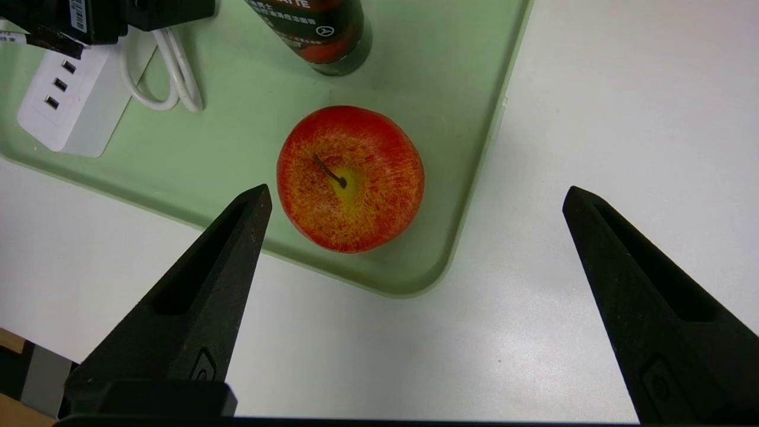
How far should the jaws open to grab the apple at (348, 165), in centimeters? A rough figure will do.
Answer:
That'd be about 7 cm.
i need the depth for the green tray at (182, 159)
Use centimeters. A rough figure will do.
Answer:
Its depth is about 28 cm.
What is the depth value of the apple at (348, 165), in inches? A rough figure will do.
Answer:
7 in or so.
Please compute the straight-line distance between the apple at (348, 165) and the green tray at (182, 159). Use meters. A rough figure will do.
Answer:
Approximately 0.16 m.
